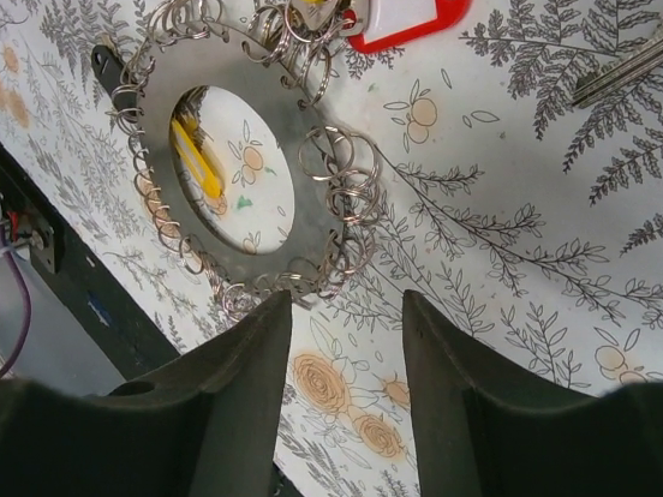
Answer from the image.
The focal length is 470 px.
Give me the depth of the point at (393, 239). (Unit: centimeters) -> 19.3 centimeters
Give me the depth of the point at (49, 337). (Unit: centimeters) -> 57.3 centimeters
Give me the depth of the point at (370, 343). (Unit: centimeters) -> 22.7 centimeters
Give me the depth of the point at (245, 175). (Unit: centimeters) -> 23.7 centimeters
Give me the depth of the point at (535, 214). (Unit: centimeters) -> 15.3 centimeters
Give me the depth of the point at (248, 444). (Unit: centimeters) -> 8.8 centimeters
